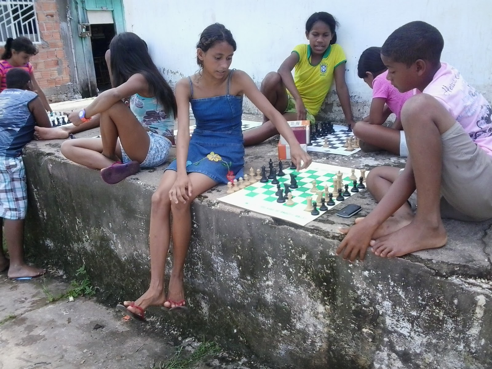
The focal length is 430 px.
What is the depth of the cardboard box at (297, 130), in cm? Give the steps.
Edges: (280, 136), (309, 135)
Real span across the view ≈ 24.5 cm
Span in the image = √((309 − 280)² + (136 − 135)²) = 29 px
Depth = focal length × real span ÷ span in the image = 430 × 24.5 ÷ 29 = 363.3 cm
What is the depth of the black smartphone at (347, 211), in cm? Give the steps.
Edges: (340, 216), (359, 205)
Real span across the view ≈ 12.1 cm
Span in the image = √((359 − 340)² + (216 − 205)²) = 22 px
Depth = focal length × real span ÷ span in the image = 430 × 12.1 ÷ 22 = 236.5 cm
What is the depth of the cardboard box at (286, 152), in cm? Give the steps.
Edges: (277, 150), (306, 152)
Real span across the view ≈ 23.6 cm
Span in the image = √((306 − 277)² + (152 − 150)²) = 29 px
Depth = focal length × real span ÷ span in the image = 430 × 23.6 ÷ 29 = 349.9 cm
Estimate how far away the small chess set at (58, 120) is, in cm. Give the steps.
Edges: (47, 112), (70, 123)
Real span across the view ≈ 31.9 cm
Span in the image = √((70 − 47)² + (123 − 112)²) = 25 px
Depth = focal length × real span ÷ span in the image = 430 × 31.9 ÷ 25 = 548.7 cm
